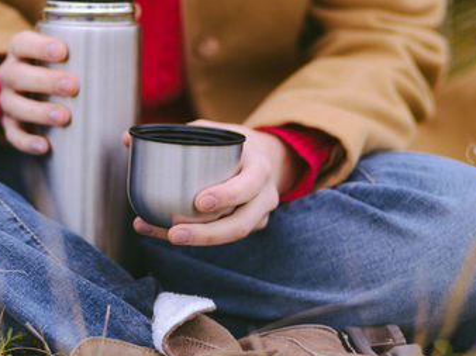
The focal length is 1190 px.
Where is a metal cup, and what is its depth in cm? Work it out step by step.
Location: (178, 169)
Edges: (130, 201), (237, 132)
Apparent size = √((237 - 130)² + (201 - 132)²) = 127 px
Real size ≈ 9.2 cm
Depth = focal length × real size / apparent size = 1190 × 9.2 / 127 = 86.2 cm
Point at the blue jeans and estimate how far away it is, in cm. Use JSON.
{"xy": [30, 263], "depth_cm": 90.4}
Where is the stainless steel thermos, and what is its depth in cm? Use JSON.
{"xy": [99, 99], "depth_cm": 93.1}
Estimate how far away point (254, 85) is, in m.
1.188
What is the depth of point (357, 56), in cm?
111.0
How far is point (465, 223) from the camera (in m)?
0.990
